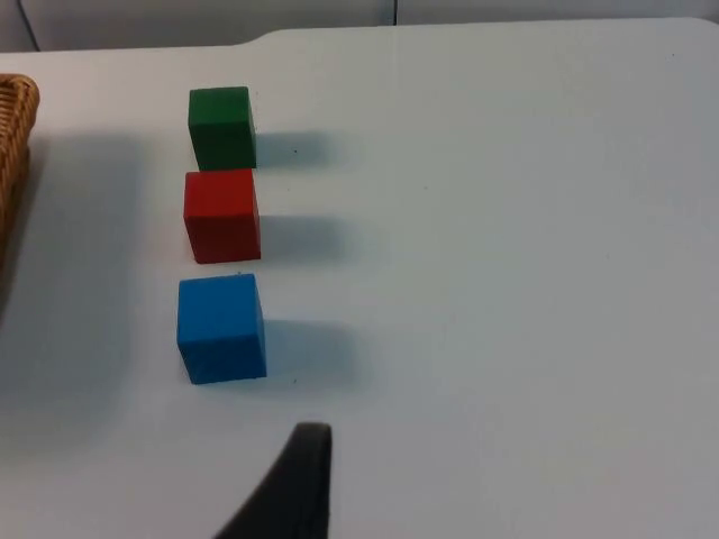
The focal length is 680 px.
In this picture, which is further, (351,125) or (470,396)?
(351,125)

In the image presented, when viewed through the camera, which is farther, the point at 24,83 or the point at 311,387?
the point at 24,83

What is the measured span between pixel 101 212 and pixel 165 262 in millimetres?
80

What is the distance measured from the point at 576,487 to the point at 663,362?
116 millimetres

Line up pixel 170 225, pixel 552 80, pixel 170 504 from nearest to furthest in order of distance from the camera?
pixel 170 504 → pixel 170 225 → pixel 552 80

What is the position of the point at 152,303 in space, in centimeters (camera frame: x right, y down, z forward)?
(-14.8, 1.1, 49.3)

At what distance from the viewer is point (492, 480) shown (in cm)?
40.4

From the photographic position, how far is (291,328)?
47.7cm

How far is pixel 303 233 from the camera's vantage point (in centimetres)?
54.0

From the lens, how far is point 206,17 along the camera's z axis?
80.6 centimetres

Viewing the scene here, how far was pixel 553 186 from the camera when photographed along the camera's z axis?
0.57m

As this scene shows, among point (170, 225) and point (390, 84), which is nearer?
point (170, 225)

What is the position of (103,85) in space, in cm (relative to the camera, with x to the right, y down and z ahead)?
(-24.4, -19.6, 66.4)

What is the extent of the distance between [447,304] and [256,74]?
33.7 centimetres

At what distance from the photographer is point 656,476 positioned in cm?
40.6

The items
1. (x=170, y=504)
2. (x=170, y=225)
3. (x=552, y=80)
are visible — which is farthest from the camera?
(x=552, y=80)

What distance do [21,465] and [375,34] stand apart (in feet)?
1.79

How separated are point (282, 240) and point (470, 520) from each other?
0.25m

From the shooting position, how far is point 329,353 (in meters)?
0.46

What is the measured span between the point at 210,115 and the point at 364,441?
0.30 m

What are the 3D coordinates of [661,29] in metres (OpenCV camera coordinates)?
(0.322, -0.276, 0.735)

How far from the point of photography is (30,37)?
0.81 metres

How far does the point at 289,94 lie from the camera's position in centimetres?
66.1
